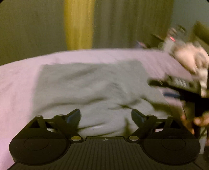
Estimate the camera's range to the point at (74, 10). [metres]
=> It's 0.763 metres away.
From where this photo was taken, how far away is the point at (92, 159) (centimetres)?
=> 4.2 centimetres from the camera.
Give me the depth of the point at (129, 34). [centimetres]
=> I'd estimate 112.4 centimetres.
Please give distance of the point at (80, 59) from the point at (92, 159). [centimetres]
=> Estimated: 42.7 centimetres.
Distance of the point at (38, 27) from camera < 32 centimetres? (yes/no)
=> no
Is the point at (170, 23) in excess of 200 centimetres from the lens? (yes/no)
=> no
